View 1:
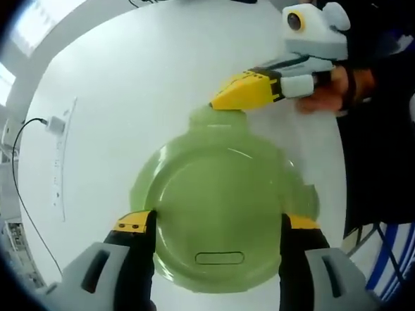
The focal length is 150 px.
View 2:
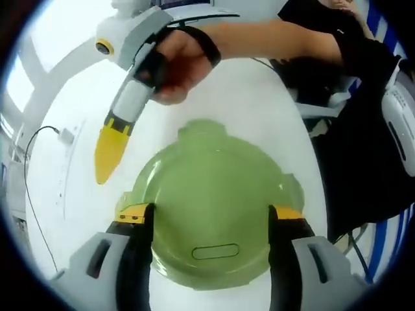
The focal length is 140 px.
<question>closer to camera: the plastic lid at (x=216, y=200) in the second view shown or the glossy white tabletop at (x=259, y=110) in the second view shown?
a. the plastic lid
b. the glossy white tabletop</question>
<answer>a.</answer>
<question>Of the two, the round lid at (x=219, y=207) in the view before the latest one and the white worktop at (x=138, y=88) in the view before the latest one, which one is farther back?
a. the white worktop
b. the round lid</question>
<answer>a.</answer>
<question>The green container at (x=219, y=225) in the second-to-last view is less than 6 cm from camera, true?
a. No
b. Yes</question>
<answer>a.</answer>
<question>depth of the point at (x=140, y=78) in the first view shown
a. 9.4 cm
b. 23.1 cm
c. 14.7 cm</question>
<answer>b.</answer>
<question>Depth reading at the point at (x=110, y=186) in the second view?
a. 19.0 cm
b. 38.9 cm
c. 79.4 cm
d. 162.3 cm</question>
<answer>a.</answer>
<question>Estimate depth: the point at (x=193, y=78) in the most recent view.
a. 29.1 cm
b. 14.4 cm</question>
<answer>b.</answer>
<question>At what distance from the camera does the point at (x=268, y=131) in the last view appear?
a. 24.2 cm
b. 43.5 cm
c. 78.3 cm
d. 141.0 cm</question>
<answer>a.</answer>
